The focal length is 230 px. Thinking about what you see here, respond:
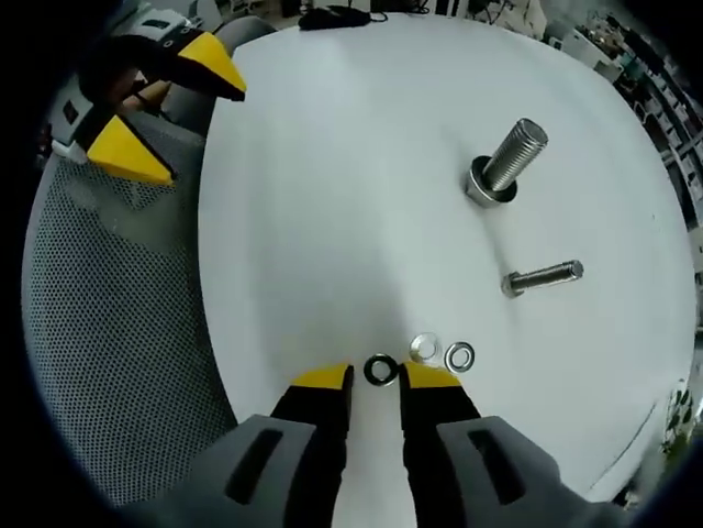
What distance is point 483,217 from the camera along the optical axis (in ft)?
0.461

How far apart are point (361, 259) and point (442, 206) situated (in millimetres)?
63

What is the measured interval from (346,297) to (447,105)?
185 millimetres

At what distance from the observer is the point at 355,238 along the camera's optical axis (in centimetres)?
13.9

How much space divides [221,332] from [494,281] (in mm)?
182

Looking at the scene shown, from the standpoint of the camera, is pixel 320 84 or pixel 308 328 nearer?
pixel 308 328

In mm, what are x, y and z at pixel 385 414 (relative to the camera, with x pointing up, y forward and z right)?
(-90, 118, 11)

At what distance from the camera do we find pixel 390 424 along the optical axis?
0.116 meters

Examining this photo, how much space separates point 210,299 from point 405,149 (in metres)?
0.175

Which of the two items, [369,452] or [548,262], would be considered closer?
[369,452]

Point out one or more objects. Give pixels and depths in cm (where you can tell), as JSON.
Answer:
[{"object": "thick stud", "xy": [508, 163], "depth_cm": 10.2}, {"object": "washers", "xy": [423, 347], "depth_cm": 12.6}, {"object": "thin bolt", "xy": [543, 278], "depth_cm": 9.5}, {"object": "chair", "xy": [110, 330]}]

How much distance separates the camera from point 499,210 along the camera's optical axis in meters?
0.142

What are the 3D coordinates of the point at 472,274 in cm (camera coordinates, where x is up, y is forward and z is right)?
(-0.7, 13.3, 6.6)

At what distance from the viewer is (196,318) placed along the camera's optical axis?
0.424ft

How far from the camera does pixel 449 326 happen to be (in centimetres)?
12.8

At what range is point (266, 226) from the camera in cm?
14.2

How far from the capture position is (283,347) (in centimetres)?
12.7
